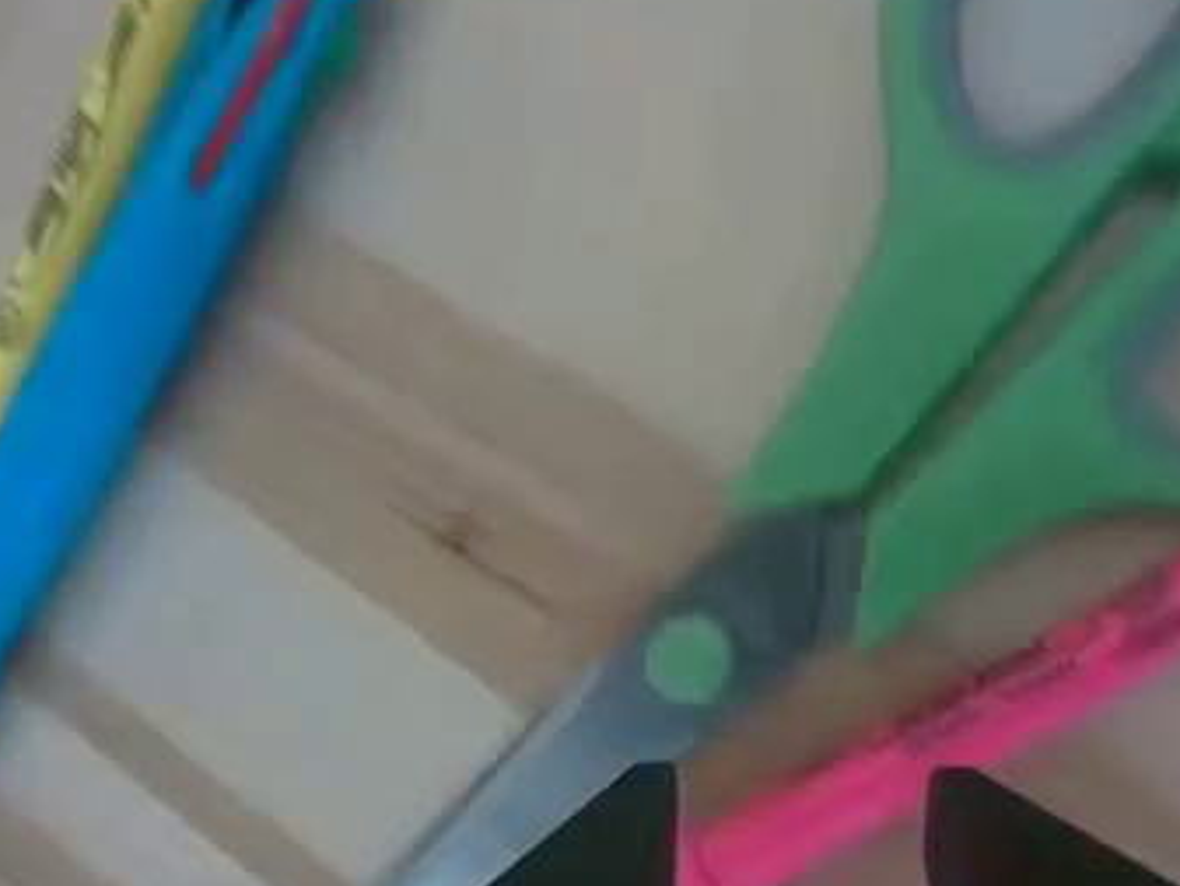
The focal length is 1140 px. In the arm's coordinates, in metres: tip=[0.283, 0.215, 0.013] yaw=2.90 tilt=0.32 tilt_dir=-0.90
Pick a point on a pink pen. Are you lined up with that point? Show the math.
Pink pen: at (1038, 691)
Spot straight below the gripper: (843, 736)
Gap right in the picture ≈ 0.022 m
Gap up in the picture ≈ 0.007 m
Picture right, in the arm's axes = (cos(yaw), sin(yaw)) = (cos(2.90), sin(2.90)) = (-0.971, 0.239)
Picture up, in the arm's axes = (-sin(yaw), cos(yaw)) = (-0.239, -0.971)
Move = gap right * picture right + gap up * picture up = 0.022 * (-0.971, 0.239) + 0.007 * (-0.239, -0.971) = (-0.023, -0.002) m
New position = tip + move = (0.283, 0.215) + (-0.023, -0.002) = (0.260, 0.213) m
Length of the move = sqrt((-0.023)^2 + (-0.002)^2) = 0.023 m
Lined up (within 0.02 m)? 0.023 >= 0.02, so no
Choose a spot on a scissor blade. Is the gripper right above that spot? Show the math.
Scissor blade: at (768, 593)
Spot straight below the gripper: (843, 736)
Gap right in the picture ≈ -0.008 m
Gap up in the picture ≈ 0.017 m
Picture right, in the arm's axes = (cos(yaw), sin(yaw)) = (cos(2.90), sin(2.90)) = (-0.971, 0.239)
Picture up, in the arm's axes = (-sin(yaw), cos(yaw)) = (-0.239, -0.971)
Move = gap right * picture right + gap up * picture up = -0.008 * (-0.971, 0.239) + 0.017 * (-0.239, -0.971) = (0.004, -0.018) m
New position = tip + move = (0.283, 0.215) + (0.004, -0.018) = (0.287, 0.197) m
Length of the move = sqrt(0.004^2 + (-0.018)^2) = 0.018 m
Lined up (within 0.02 m)? 0.018 < 0.02, so yes
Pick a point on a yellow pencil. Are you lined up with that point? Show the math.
Yellow pencil: at (127, 75)
Spot straight below the gripper: (843, 736)
Gap right in the picture ≈ -0.088 m
Gap up in the picture ≈ 0.077 m
Picture right, in the arm's axes = (cos(yaw), sin(yaw)) = (cos(2.90), sin(2.90)) = (-0.971, 0.239)
Picture up, in the arm's axes = (-sin(yaw), cos(yaw)) = (-0.239, -0.971)
Move = gap right * picture right + gap up * picture up = -0.088 * (-0.971, 0.239) + 0.077 * (-0.239, -0.971) = (0.067, -0.096) m
New position = tip + move = (0.283, 0.215) + (0.067, -0.096) = (0.350, 0.119) m
Length of the move = sqrt(0.067^2 + (-0.096)^2) = 0.117 m
Lined up (within 0.02 m)? 0.117 >= 0.02, so no
